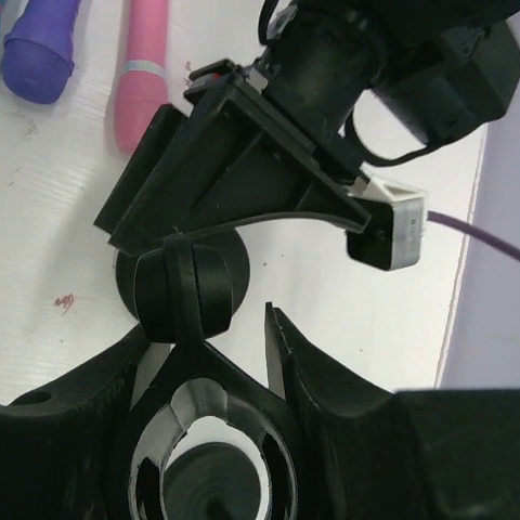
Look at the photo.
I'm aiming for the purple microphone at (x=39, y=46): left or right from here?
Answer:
left
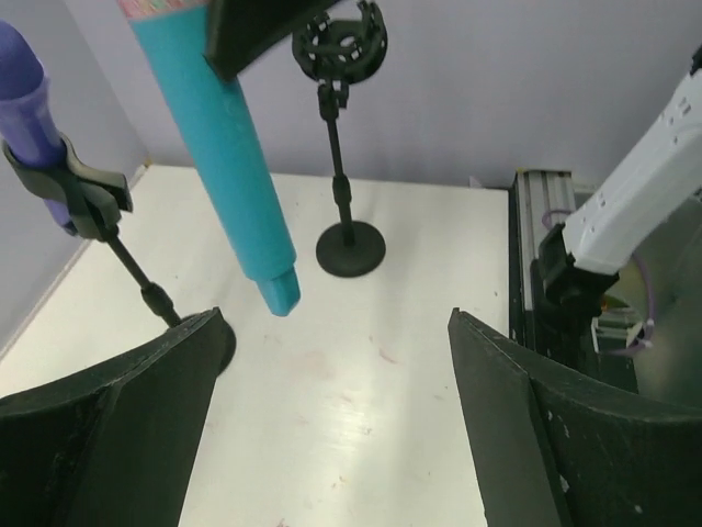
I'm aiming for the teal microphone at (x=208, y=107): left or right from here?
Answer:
left
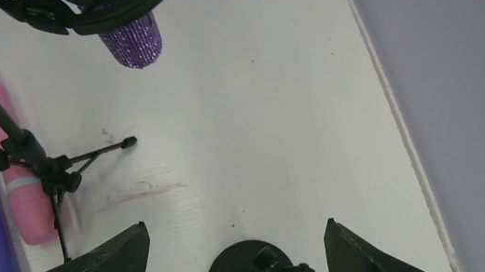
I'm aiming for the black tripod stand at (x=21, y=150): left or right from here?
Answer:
left
